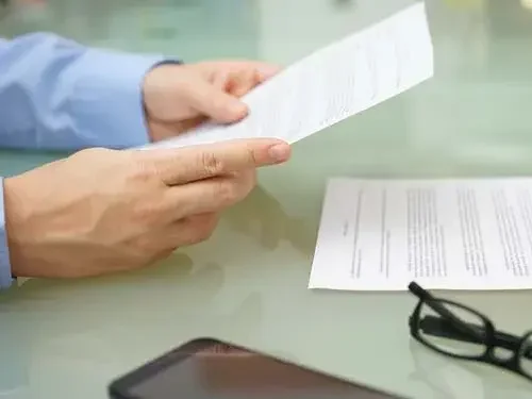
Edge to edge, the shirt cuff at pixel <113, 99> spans six centimetres.
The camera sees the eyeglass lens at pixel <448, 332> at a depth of ninety centimetres.
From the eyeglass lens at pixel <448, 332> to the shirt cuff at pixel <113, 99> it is forty-five centimetres.
